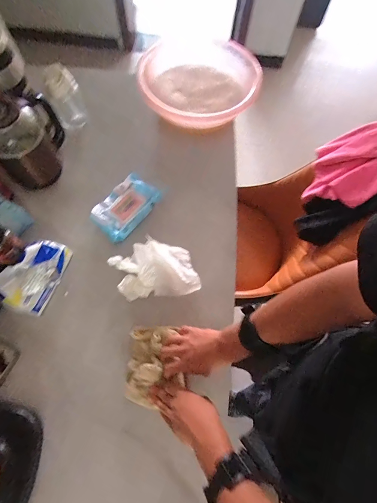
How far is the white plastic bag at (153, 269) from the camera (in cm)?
64.3
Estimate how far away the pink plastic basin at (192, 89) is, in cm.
81.6
